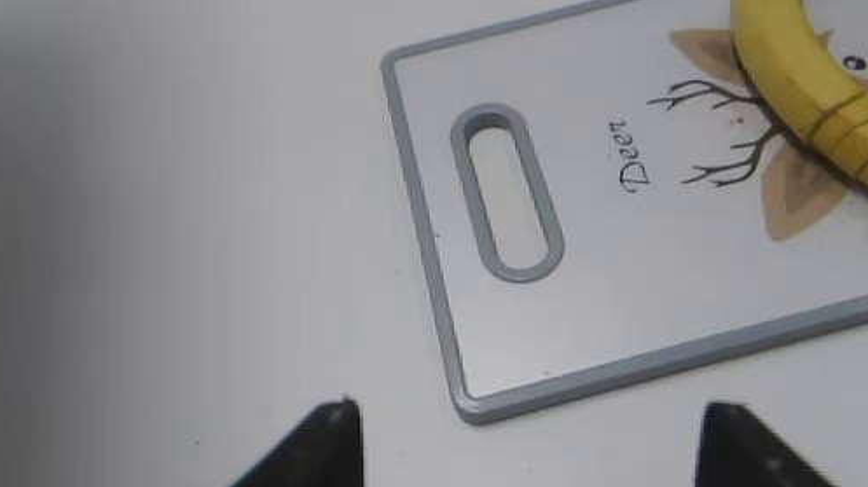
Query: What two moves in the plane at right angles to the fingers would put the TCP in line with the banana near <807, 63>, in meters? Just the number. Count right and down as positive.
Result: [0.134, -0.004]
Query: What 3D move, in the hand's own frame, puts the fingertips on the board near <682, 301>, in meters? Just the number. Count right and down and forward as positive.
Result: [0.072, 0.087, 0.237]
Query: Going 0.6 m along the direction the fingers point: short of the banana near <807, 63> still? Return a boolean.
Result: False
